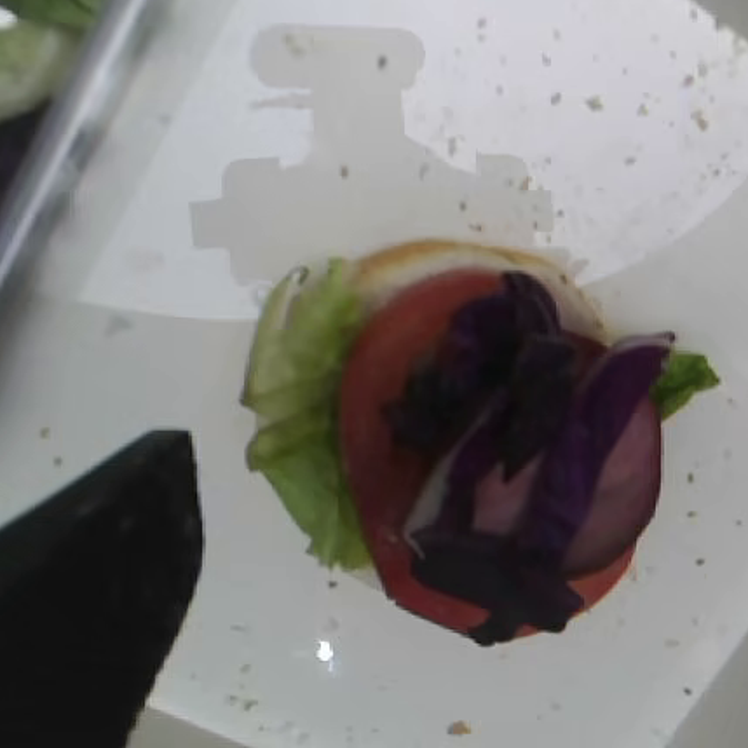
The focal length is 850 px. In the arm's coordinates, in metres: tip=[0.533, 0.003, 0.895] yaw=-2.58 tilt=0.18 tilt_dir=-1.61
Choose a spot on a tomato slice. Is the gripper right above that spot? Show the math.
Tomato slice: pixel (386, 476)
Going straight down, the gripper lands at: (455, 359)
Offset right in the picture ≈ -0.016 m
Offset up in the picture ≈ -0.029 m
Picture right, in the arm's axes = (cos(yaw), sin(yaw)) = (cos(-2.58), sin(-2.58)) = (-0.846, -0.533)
Picture up, in the arm's axes = (-sin(yaw), cos(yaw)) = (0.533, -0.846)
Move = offset right × picture right + offset up × picture up = -0.016 × (-0.846, -0.533) + (-0.029) × (0.533, -0.846) = (-0.002, 0.033) m
New position = tip + move = (0.533, 0.003) + (-0.002, 0.033) = (0.531, 0.036) m
Distance to move = √((-0.002)² + 0.033²) = 0.033 m
Lined up (within 0.02 m)? 0.033 ≥ 0.02, so no
